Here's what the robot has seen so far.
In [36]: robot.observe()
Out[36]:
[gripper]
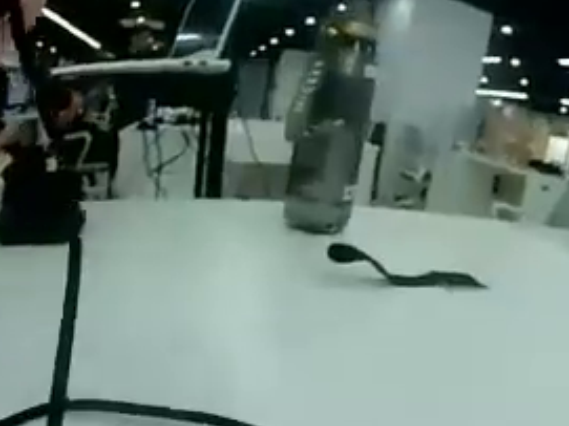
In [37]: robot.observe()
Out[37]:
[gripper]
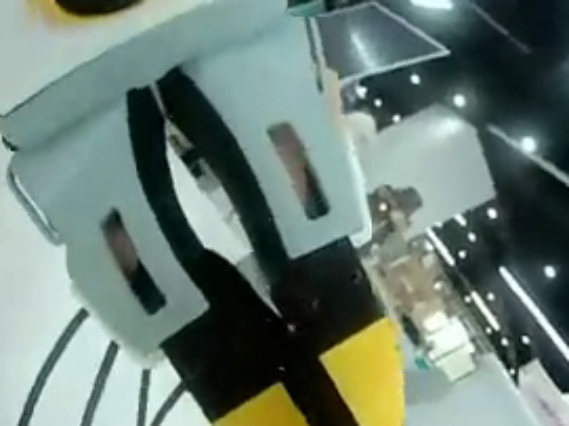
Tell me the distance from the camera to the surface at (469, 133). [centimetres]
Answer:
Depth: 509.6 centimetres.
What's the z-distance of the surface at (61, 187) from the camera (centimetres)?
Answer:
Roughly 10.3 centimetres.
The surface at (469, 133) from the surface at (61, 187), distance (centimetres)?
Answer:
They're about 557.7 centimetres apart.
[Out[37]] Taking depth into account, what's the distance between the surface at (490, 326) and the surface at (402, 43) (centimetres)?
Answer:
Just about 529.2 centimetres.
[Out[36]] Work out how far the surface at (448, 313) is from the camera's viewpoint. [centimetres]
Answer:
Roughly 28.7 centimetres.
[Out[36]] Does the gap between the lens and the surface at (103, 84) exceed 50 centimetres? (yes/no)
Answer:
Yes
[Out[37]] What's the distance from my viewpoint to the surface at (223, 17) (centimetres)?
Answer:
9.5 centimetres.
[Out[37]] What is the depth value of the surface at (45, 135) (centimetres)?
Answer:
Approximately 10.0 centimetres.
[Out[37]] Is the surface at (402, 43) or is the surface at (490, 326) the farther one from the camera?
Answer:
I'd go with the surface at (490, 326).
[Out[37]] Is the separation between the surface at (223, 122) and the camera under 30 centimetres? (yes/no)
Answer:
Yes
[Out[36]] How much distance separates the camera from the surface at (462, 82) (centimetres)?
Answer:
About 481.9 centimetres.
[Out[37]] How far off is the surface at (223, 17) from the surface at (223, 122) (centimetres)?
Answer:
Straight line: 2.6 centimetres.
